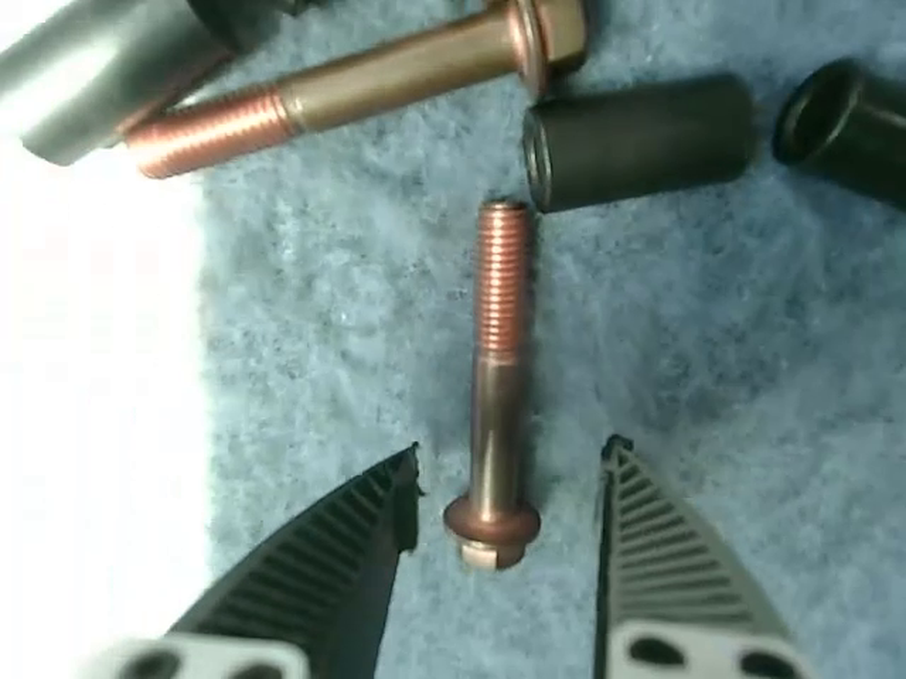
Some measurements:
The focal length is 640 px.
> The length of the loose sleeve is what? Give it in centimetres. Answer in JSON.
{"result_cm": 3.6}
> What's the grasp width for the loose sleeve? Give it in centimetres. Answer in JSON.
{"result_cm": 1.7}
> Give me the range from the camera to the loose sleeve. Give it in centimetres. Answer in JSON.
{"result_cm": 10.0}
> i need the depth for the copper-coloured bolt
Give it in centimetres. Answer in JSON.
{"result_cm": 12.4}
